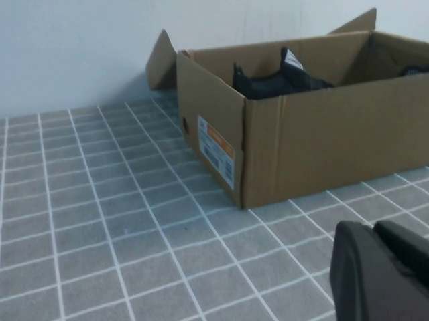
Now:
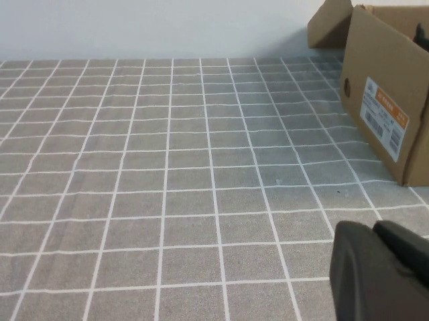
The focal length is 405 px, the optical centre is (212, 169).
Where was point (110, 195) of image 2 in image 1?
out of view
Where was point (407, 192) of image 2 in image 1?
[246, 214]
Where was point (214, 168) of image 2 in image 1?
[55, 231]
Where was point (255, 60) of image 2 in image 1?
[98, 108]
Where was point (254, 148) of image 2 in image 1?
[100, 201]
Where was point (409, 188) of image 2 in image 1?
[249, 210]
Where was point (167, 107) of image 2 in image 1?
[1, 172]
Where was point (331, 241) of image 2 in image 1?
[181, 281]
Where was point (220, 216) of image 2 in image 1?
[62, 285]
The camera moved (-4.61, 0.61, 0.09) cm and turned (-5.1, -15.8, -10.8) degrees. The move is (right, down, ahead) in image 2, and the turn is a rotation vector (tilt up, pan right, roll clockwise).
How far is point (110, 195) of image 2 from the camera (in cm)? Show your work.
Match in image 1: out of view, so can't triangulate
Estimated depth ≈ 39.4 cm
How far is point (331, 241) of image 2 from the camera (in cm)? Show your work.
Match in image 1: (181, 281)
Lens distortion: small
Without the rotation = (181, 281) rotated by (5.1, 15.8, 10.8) degrees = (276, 247)
Disparity in x = 276 − 331 = -55 px
Pixels from centre = 276 − 212 = 64 px
Depth = (focal length × move right − pixels from centre × move ahead) / disparity = (405 × (-4.61) − 64 × 0.09) / (-55) = (-1867.05 − 5.76) / (-55) = -1872.81 / (-55) = 34.1 cm
